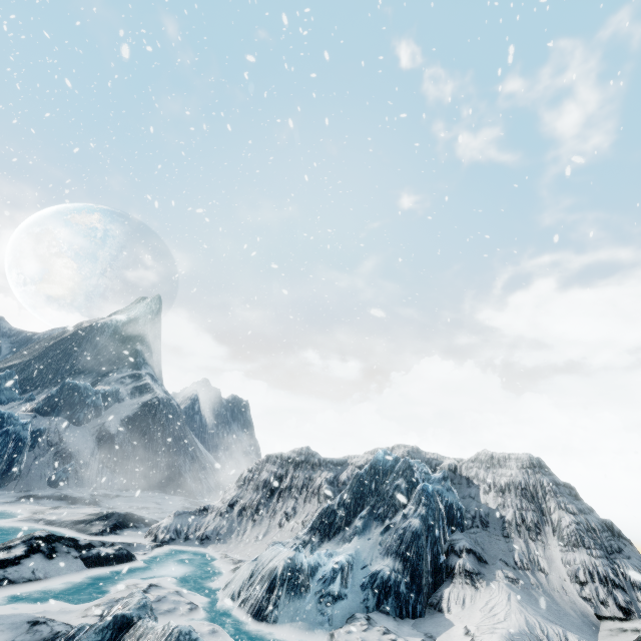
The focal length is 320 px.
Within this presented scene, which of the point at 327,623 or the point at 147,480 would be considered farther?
the point at 147,480

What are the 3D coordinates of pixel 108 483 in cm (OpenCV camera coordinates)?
(-1950, 1498, 2950)

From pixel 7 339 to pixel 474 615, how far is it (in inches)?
4212

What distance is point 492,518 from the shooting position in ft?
44.0

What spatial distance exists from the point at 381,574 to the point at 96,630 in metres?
8.28

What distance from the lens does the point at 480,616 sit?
30.1 feet

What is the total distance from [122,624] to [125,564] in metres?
7.90

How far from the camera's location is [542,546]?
1184cm

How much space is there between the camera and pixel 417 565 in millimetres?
10969

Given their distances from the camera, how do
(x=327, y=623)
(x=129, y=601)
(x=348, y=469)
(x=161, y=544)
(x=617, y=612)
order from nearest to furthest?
(x=129, y=601), (x=327, y=623), (x=617, y=612), (x=161, y=544), (x=348, y=469)

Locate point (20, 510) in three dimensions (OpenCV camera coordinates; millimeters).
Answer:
(-17563, 11113, 18766)

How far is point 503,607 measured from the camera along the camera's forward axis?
9.28 m

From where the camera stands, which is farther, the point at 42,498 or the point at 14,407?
the point at 14,407

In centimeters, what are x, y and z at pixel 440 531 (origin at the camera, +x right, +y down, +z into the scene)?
(462, 814, 1238)

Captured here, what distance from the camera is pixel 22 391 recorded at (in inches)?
1665

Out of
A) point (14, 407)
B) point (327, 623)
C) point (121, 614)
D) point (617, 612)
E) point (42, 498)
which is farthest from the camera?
point (14, 407)

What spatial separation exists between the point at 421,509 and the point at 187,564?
32.5 feet

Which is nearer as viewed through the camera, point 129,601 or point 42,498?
point 129,601

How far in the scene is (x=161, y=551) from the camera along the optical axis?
46.5 ft

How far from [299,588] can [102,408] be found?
36746mm

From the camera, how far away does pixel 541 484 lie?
1377cm

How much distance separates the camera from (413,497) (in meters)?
14.0

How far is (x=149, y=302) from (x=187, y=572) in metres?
63.4
